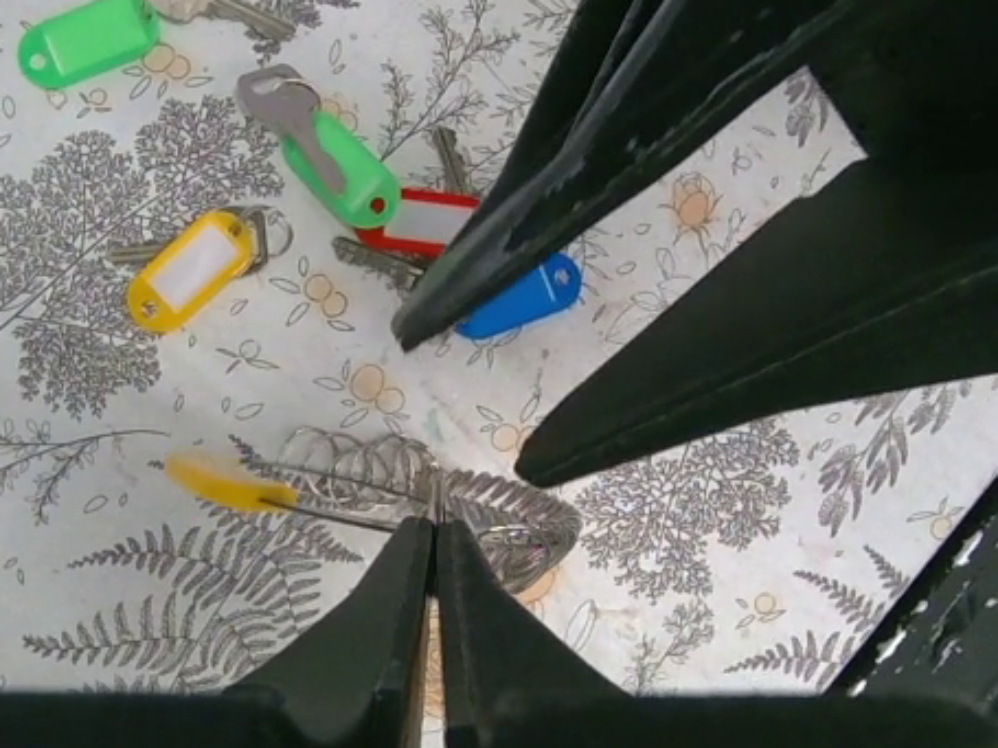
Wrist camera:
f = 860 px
Query: The yellow tag at x=213, y=251, left or right of the fingertips, and how much?
Result: 74mm to the left
Query: The green tag at x=101, y=36, left or right of the fingertips, and how much?
Result: 112mm to the left
Query: The blue tag at x=549, y=288, left or right of the fingertips, and how much?
Result: 38mm to the right
